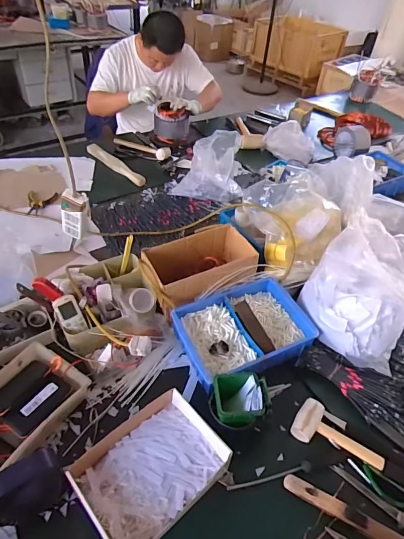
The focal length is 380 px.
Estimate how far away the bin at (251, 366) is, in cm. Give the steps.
Endpoints: (190, 369), (313, 322)
Real size ≈ 30.8 cm
Apparent size = √((313 − 190)² + (369 − 322)²) = 132 px
Distance = focal length × real size ÷ apparent size = 380 × 30.8 ÷ 132 = 88.7 cm
